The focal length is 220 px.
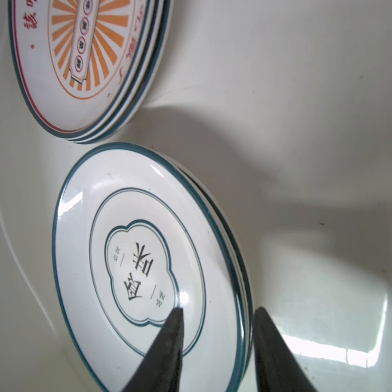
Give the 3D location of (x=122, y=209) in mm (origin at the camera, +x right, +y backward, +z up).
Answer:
(-53, -169, -9)

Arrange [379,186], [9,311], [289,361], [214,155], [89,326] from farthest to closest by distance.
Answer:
1. [9,311]
2. [89,326]
3. [214,155]
4. [379,186]
5. [289,361]

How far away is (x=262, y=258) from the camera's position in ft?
0.426

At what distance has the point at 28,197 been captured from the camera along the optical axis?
246 millimetres

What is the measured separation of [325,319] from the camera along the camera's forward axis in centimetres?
11.2

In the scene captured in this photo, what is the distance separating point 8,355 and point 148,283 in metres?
0.182

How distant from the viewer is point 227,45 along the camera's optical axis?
12.3cm

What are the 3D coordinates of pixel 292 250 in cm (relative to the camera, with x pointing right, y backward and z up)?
(5.4, -11.8, -2.9)

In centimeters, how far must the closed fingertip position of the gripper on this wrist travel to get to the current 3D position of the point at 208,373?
6.3

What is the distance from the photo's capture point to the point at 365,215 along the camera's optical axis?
0.317 ft

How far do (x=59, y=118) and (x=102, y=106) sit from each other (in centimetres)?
6.0

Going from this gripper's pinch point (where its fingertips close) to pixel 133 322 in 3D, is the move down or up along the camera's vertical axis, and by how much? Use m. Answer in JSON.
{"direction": "down", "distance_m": 0.043}

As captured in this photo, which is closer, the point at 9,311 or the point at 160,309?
the point at 160,309

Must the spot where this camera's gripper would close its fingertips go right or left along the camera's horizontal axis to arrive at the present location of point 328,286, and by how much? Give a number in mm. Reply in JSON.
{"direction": "right", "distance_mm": 61}

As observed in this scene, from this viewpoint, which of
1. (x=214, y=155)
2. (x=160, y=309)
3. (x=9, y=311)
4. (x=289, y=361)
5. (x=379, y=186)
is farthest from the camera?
(x=9, y=311)

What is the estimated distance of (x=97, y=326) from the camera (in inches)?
7.91

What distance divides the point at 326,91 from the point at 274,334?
0.329 ft

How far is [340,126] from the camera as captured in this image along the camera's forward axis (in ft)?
0.316

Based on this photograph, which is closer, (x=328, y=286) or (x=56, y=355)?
(x=328, y=286)

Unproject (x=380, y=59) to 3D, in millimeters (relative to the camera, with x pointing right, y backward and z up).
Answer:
(79, -86, 55)

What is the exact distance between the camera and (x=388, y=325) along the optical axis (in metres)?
0.097

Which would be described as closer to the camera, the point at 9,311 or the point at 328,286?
the point at 328,286

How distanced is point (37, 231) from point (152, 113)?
184mm

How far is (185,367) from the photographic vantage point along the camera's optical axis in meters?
0.147

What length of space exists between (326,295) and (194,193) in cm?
8.7

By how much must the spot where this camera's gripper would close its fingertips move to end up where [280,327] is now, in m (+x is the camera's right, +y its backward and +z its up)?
(0.042, -0.033, -0.024)

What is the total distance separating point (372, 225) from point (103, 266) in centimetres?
19.1
